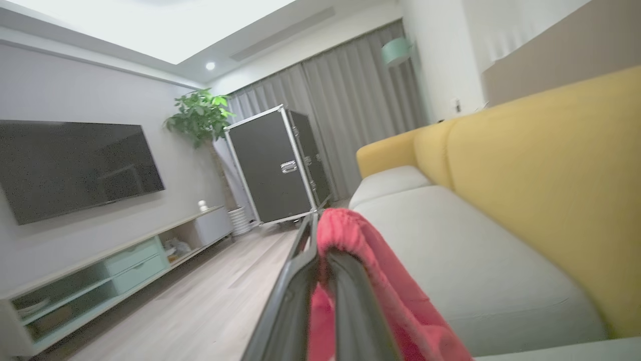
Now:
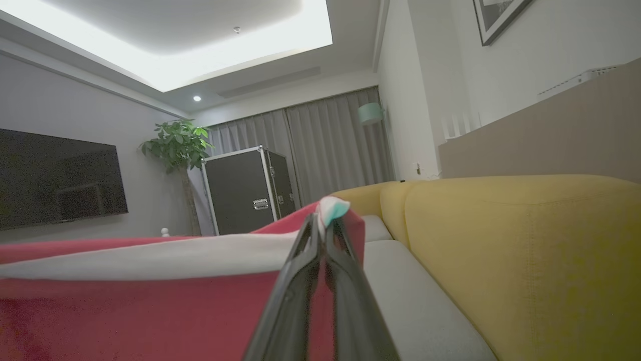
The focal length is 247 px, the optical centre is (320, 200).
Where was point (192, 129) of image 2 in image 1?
[211, 99]
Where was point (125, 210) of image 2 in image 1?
[162, 188]
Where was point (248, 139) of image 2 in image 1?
[267, 102]
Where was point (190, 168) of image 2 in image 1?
[215, 140]
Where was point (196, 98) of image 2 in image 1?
[209, 66]
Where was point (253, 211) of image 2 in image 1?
[282, 174]
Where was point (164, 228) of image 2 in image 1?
[201, 201]
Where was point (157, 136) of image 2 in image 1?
[178, 111]
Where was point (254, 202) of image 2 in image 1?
[282, 166]
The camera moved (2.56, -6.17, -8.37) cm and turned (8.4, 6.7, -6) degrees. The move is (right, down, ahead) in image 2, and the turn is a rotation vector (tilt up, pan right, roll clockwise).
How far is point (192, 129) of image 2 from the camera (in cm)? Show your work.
Same point in image 1: (211, 99)
Lens distortion: small
With the camera's turn undone = (211, 99) rotated by (-8.4, -6.7, 6) degrees = (191, 123)
Parallax in y = 123 - 129 = -6 px, too small to triangulate
Depth by eye ≈ 319.7 cm
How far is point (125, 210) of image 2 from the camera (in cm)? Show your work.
Same point in image 1: (162, 188)
Lens distortion: small
With the camera's turn undone = (162, 188) rotated by (-8.4, -6.7, 6) degrees = (119, 205)
Parallax in x = 119 - 125 = -6 px, too small to triangulate
Depth by eye ≈ 247.5 cm
